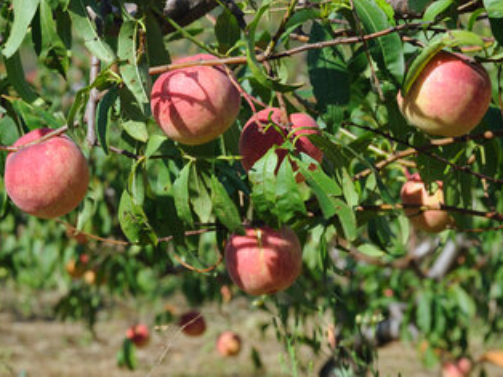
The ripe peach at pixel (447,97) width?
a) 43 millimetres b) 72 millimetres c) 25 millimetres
b
